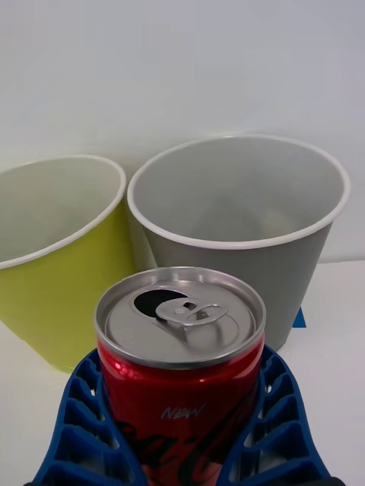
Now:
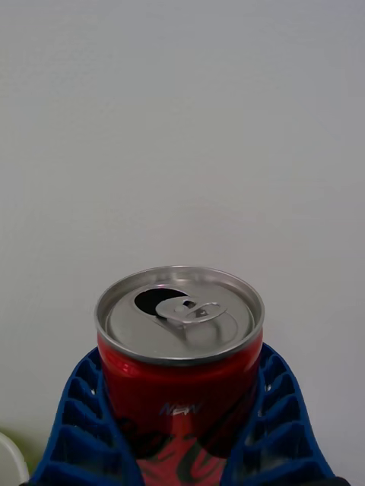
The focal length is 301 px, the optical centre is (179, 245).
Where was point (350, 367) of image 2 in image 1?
[336, 55]
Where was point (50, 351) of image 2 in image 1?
[113, 76]
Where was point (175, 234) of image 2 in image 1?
out of view
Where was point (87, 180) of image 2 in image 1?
out of view
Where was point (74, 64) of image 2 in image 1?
out of view
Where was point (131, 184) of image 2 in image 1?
out of view
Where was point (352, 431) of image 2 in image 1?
[335, 122]
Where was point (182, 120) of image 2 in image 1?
out of view
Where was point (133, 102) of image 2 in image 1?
out of view
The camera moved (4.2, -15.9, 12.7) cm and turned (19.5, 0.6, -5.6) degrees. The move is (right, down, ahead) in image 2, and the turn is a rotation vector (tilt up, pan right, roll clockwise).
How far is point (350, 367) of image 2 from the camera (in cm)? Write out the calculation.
In image 1: (336, 55)
Lens distortion: small
With the camera's turn undone = (336, 55) rotated by (-19.5, -0.6, 5.6) degrees = (323, 190)
Parallax in y = 190 - 367 = -177 px
Pixels from centre = 190 - 245 = -55 px
Depth = (focal length · move down - pixels from centre · move ahead) / parallax = (301 · (-15.9) - (-55) · 12.7) / (-177) = (-4785.9 - (-698.5)) / (-177) = -4087.4 / (-177) = 23.1 cm
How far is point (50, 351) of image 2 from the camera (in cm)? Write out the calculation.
In image 1: (113, 76)
Lens distortion: small
With the camera's turn undone = (113, 76) rotated by (-19.5, -0.6, 5.6) degrees = (128, 188)
Parallax in y = 188 - 351 = -163 px
Pixels from centre = 188 - 245 = -57 px
Depth = (focal length · move down - pixels from centre · move ahead) / parallax = (301 · (-15.9) - (-57) · 12.7) / (-163) = (-4785.9 - (-723.9)) / (-163) = -4062 / (-163) = 24.9 cm
